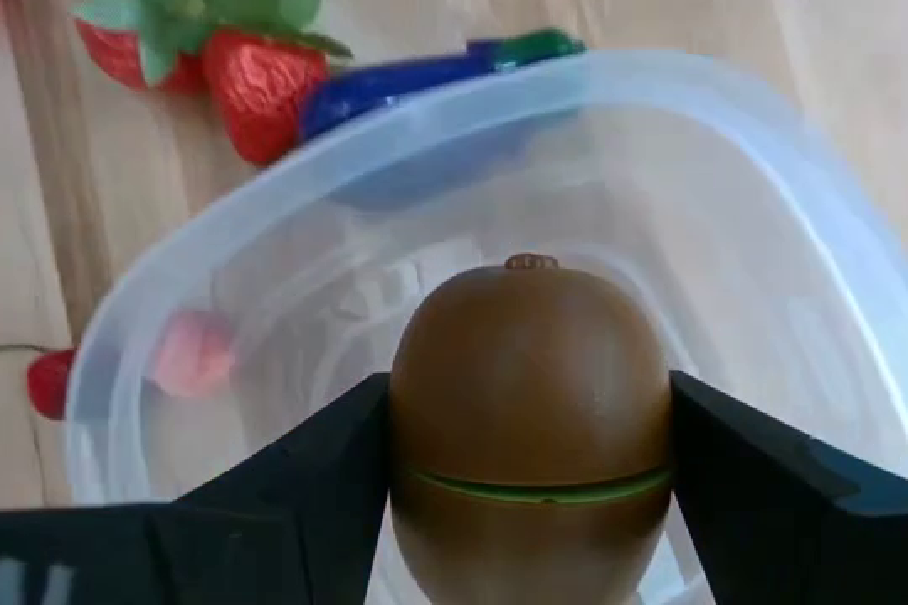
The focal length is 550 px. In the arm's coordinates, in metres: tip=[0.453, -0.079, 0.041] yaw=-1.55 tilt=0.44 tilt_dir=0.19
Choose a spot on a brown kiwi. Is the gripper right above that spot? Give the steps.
Brown kiwi: pixel (532, 412)
Going straight down, the gripper lands at: (535, 398)
Error right in the picture: about -0.001 m
Error up in the picture: about 0.001 m
Picture right, in the arm's axes = (cos(yaw), sin(yaw)) = (cos(-1.55), sin(-1.55)) = (0.021, -1.000)
Picture up, in the arm's axes = (-sin(yaw), cos(yaw)) = (1.000, 0.021)
Move = error right * picture right + error up * picture up = -0.001 * (0.021, -1.000) + 0.001 * (1.000, 0.021) = (0.001, 0.001) m
Target = tip + move = (0.453, -0.079) + (0.001, 0.001) = (0.454, -0.078) m
Distance to move = sqrt(0.001^2 + 0.001^2) = 0.001 m
Lined up (within 0.02 m)? 0.001 < 0.02, so yes
